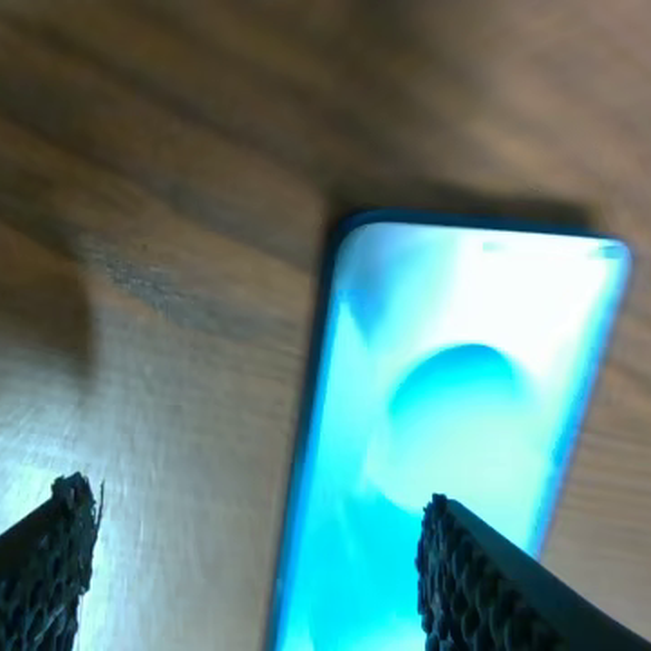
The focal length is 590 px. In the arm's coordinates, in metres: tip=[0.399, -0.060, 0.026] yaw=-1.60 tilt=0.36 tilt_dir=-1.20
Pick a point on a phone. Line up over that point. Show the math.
Phone: at (465, 308)
Spot straight below the gripper: (194, 426)
Offset right in the picture ≈ 0.060 m
Offset up in the picture ≈ 0.025 m
Picture right, in the arm's axes = (cos(yaw), sin(yaw)) = (cos(-1.60), sin(-1.60)) = (-0.029, -1.000)
Picture up, in the arm's axes = (-sin(yaw), cos(yaw)) = (1.000, -0.029)
Move = offset right · picture right + offset up · picture up = 0.060 · (-0.029, -1.000) + 0.025 · (1.000, -0.029) = (0.023, -0.061) m
Goal = tip + move = (0.399, -0.060) + (0.023, -0.061) = (0.422, -0.121) m
Length of the move = √(0.023² + (-0.061)²) = 0.065 m
Lined up before moving (within 0.02 m)? 0.065 ≥ 0.02, so no
